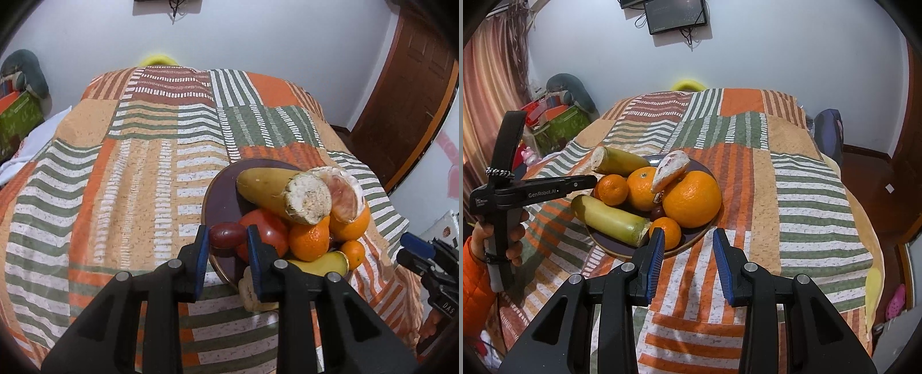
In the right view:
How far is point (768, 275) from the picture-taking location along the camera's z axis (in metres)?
0.068

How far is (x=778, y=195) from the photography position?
219 millimetres

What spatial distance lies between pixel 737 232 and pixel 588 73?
1.712m

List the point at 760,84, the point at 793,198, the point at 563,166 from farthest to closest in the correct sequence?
the point at 760,84 → the point at 563,166 → the point at 793,198

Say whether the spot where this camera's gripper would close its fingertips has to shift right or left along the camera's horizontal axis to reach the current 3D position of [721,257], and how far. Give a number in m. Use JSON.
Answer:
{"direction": "right", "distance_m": 0.018}

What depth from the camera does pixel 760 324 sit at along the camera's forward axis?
4.4 cm

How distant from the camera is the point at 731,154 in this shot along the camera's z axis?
0.977 ft

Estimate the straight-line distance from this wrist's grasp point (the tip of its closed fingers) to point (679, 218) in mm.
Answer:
55

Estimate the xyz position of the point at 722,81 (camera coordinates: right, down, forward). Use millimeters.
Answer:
(251, -766, 1073)

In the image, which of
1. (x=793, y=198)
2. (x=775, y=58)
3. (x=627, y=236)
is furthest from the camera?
(x=775, y=58)

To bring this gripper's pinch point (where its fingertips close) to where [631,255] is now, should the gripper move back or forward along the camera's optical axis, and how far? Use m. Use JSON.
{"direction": "forward", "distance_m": 0.046}

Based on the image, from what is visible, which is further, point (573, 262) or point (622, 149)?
point (622, 149)

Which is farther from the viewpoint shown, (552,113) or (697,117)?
(552,113)

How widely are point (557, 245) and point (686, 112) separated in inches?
17.56

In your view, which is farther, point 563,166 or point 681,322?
point 563,166

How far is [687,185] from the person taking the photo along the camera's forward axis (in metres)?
0.183

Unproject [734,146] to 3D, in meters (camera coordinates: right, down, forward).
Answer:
(0.086, -0.080, 0.309)

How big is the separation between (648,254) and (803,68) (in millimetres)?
1408

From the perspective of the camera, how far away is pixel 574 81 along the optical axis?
3.598ft

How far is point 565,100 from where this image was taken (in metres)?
1.136

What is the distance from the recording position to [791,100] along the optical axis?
1.375ft

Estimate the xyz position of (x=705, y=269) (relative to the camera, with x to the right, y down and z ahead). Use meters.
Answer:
(0.019, 0.082, 0.171)

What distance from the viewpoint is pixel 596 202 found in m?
0.197

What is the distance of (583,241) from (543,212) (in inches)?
5.95

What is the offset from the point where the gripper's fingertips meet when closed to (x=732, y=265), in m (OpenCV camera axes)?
(0.021, 0.001, -0.049)

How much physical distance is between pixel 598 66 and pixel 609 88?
24.0 cm

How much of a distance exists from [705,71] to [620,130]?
953 mm
